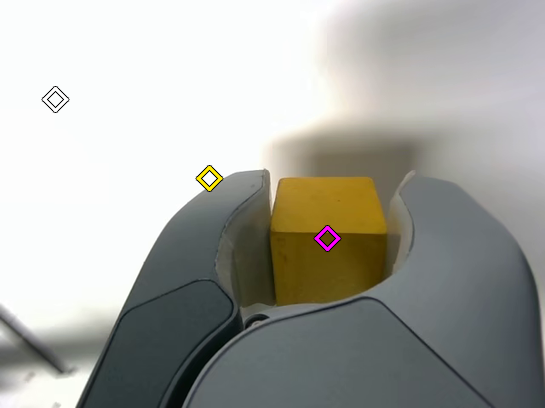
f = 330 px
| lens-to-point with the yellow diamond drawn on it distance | 21.2 cm |
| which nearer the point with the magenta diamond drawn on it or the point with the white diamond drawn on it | the point with the magenta diamond drawn on it |
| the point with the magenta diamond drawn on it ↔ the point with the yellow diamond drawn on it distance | 12.3 cm |
